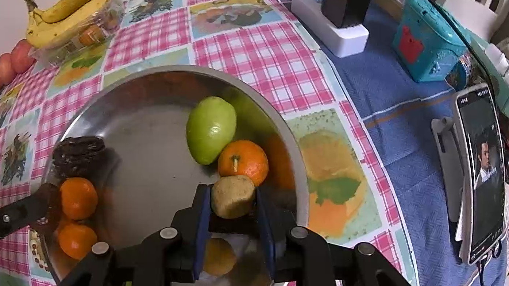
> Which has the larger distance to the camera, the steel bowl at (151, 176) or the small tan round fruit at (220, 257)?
steel bowl
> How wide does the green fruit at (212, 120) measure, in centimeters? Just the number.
4.8
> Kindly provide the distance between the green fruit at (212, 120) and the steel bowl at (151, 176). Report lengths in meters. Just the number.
0.076
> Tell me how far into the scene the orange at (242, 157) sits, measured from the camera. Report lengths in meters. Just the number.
0.151
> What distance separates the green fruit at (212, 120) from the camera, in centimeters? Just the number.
16.3
